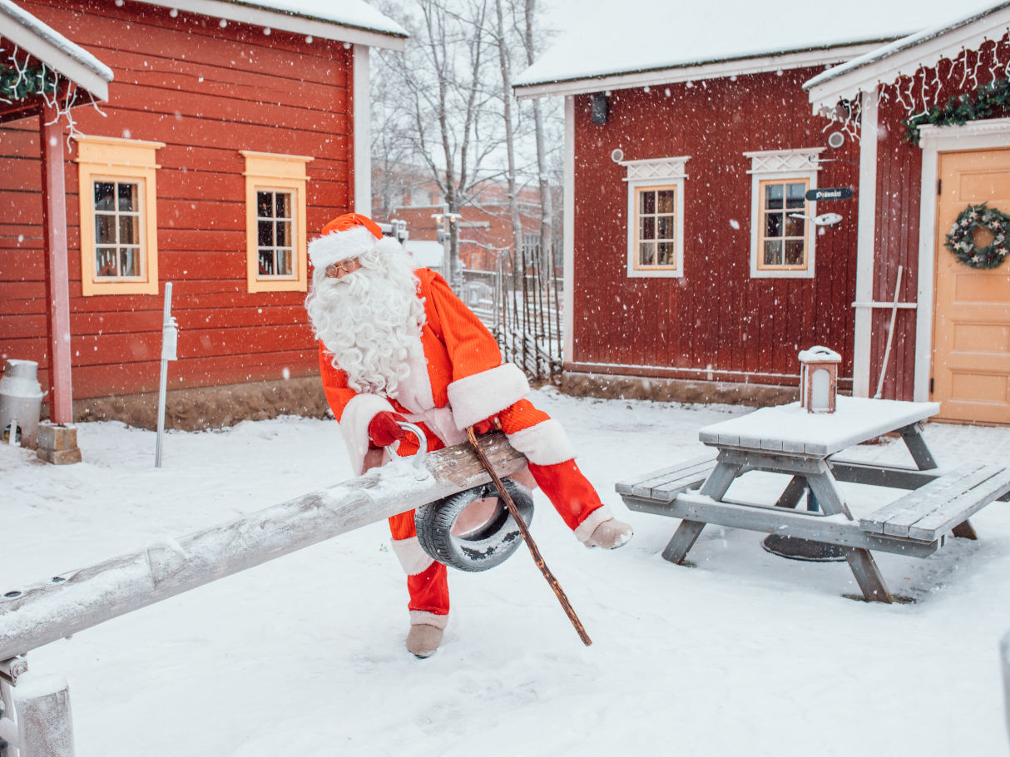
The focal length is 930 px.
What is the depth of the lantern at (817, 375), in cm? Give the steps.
Opposite edges: (819, 345), (819, 413)
Real size ≈ 38.7 cm
Size in the image = 413 - 345 = 68 px
Distance = focal length · real size / size in the image = 930 · 38.7 / 68 = 529.3 cm
